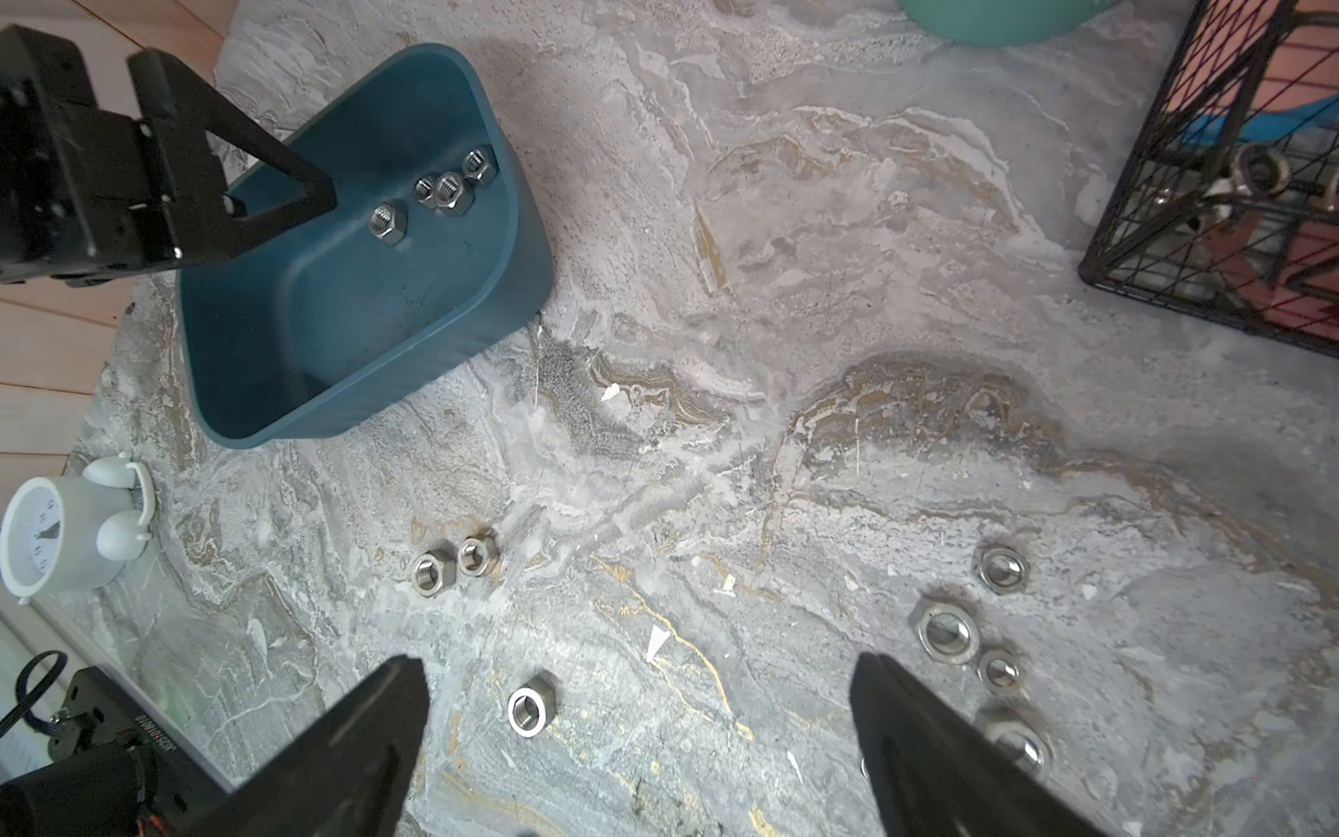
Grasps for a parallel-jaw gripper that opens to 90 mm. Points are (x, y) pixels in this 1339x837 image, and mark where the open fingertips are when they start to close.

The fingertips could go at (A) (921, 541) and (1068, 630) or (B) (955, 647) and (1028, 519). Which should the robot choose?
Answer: A

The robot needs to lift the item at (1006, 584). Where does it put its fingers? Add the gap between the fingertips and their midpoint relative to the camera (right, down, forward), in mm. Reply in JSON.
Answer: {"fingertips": [[952, 565], [1043, 575]], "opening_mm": 35, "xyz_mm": [162, 67, 213]}

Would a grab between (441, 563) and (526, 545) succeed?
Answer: No

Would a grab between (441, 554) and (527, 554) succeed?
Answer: No

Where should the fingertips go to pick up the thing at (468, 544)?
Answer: [[477, 514], [488, 594]]

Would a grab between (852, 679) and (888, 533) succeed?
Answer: No

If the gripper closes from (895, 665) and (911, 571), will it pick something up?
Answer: No

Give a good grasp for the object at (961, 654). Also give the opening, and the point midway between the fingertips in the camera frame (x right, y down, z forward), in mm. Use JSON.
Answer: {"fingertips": [[926, 706], [953, 550]], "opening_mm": 67, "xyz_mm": [138, 93, 216]}

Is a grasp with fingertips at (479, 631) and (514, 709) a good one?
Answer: No

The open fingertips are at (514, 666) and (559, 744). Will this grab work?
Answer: Yes

